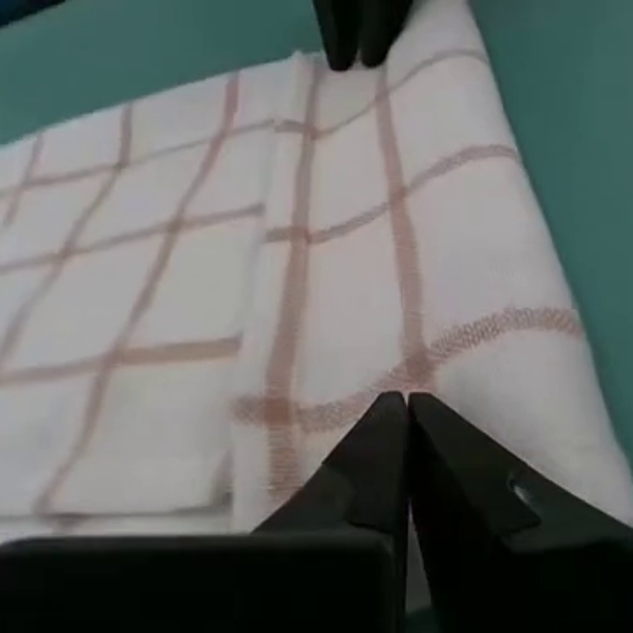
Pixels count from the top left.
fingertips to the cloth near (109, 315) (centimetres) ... 12.3
